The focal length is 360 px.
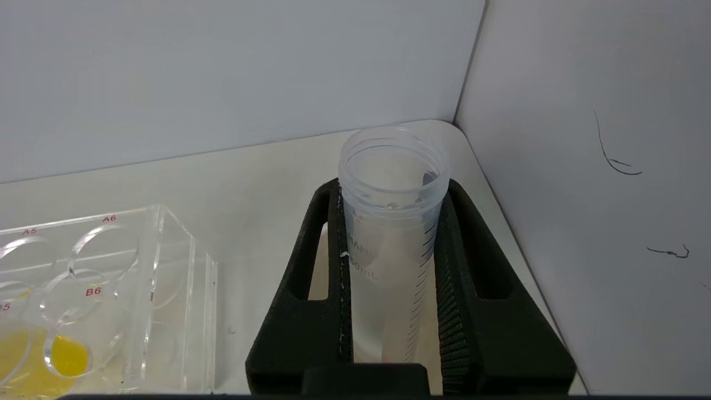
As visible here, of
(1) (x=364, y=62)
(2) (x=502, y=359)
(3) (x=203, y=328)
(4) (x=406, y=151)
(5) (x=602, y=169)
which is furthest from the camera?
(1) (x=364, y=62)

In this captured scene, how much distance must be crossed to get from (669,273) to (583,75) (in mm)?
87

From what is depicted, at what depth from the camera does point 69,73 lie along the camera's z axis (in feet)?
0.700

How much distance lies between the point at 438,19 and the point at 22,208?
1.063 ft

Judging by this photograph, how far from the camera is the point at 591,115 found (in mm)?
157

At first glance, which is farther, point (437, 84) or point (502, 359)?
point (437, 84)

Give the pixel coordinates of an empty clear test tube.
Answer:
(391, 222)

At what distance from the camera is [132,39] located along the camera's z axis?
205 millimetres

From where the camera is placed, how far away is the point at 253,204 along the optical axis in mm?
262

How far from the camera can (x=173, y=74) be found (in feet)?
0.748

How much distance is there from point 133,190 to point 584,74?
295mm

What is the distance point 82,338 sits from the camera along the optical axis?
16.3cm

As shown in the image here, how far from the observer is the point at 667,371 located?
0.464 ft

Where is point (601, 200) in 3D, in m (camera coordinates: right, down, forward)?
(0.108, -0.002, 0.159)

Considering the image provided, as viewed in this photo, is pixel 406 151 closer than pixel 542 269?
Yes

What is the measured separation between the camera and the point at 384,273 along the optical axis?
0.120m

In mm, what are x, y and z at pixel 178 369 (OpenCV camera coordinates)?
(-96, 88, 193)

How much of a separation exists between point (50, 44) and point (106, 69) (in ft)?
0.088
